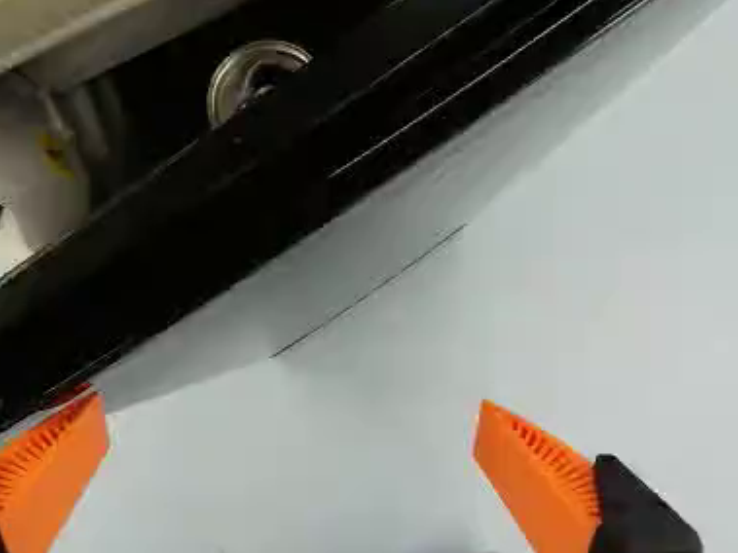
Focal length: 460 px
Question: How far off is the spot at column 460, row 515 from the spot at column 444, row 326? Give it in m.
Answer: 0.349 m

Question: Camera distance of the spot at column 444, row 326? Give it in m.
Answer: 0.920 m

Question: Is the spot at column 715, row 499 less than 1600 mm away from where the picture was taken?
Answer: Yep

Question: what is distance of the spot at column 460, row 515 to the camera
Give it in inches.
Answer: 34.1 in

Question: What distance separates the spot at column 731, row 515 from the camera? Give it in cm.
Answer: 92.5 cm

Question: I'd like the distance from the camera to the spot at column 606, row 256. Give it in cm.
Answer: 97.5 cm

